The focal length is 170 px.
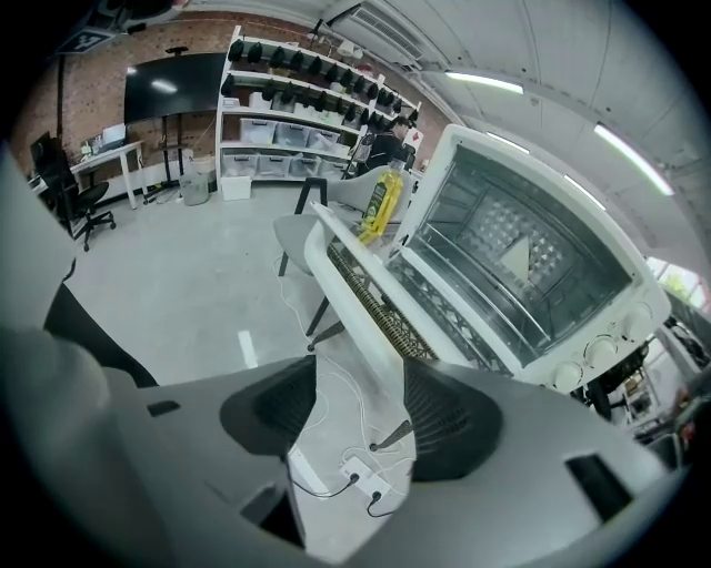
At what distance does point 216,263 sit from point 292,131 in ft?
6.60

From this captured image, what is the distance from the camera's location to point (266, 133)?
1566 mm

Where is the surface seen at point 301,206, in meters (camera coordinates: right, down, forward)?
(-0.302, -0.383, 0.838)

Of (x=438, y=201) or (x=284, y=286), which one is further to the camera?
(x=284, y=286)

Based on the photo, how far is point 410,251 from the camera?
33.7 cm

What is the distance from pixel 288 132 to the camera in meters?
1.71

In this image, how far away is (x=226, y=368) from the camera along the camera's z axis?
1.947ft

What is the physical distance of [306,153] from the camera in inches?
83.12

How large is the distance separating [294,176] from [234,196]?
3.186 feet

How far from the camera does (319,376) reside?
730mm

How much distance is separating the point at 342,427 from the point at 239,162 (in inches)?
107.41

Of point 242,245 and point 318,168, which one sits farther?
point 318,168

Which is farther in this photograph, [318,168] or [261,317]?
[318,168]

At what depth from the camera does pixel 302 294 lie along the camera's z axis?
1035 mm

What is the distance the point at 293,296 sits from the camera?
39.33 inches

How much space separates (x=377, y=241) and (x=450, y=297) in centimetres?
21.3

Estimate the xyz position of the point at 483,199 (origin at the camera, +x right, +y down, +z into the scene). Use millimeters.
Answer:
(337, -211, 363)
